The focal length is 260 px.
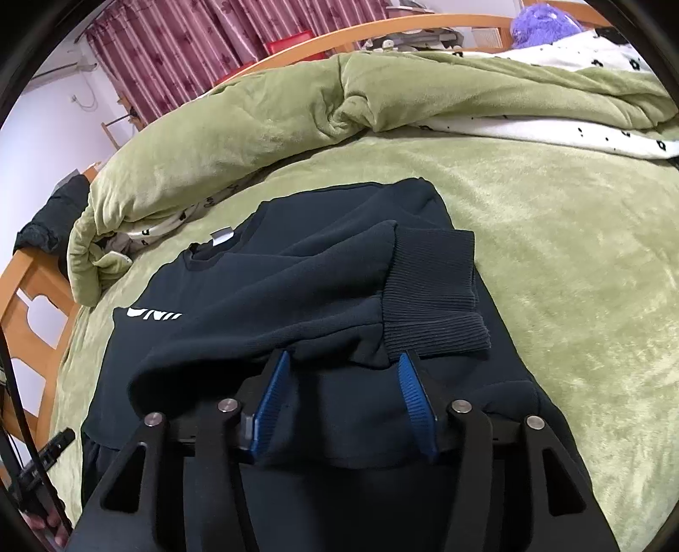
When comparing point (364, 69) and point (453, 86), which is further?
point (364, 69)

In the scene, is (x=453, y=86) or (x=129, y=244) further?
(x=129, y=244)

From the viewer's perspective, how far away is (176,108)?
4.709 ft

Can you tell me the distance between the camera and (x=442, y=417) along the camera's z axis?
71mm

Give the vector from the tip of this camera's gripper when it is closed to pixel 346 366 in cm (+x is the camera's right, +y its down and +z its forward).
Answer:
(0.0, 0.8, 1.9)

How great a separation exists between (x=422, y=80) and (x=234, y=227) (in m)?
0.368

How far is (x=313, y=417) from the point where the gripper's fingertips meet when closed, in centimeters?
4.0

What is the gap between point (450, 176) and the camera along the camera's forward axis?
26.1 centimetres

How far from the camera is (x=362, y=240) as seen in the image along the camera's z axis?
0.533 ft

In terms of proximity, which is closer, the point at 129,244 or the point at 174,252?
the point at 174,252

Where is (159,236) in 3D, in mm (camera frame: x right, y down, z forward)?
(-454, -130, 515)

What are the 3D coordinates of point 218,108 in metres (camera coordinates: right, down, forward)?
(-0.246, -0.354, 0.377)

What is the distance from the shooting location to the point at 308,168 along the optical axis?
0.392 metres

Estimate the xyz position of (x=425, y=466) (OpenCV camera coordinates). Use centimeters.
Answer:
(4.1, 9.1, 10.8)

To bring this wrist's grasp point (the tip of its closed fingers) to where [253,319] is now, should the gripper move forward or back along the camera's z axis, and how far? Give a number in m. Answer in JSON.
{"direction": "forward", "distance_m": 0.023}

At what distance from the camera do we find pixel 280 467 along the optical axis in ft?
0.409

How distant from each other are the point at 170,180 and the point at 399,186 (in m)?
0.425

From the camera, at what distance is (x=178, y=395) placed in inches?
5.72

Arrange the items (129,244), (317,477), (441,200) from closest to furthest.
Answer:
(317,477)
(441,200)
(129,244)

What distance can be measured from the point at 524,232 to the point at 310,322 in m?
0.189

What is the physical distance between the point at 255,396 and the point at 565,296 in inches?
7.84

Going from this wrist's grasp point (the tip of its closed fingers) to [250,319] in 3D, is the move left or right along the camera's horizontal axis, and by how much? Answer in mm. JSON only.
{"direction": "left", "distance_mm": 59}

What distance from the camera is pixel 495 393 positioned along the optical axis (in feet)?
0.351

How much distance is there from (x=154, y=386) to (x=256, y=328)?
87 millimetres

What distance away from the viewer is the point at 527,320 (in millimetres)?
142

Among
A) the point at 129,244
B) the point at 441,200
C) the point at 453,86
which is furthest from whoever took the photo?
the point at 129,244

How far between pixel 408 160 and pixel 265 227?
0.665ft
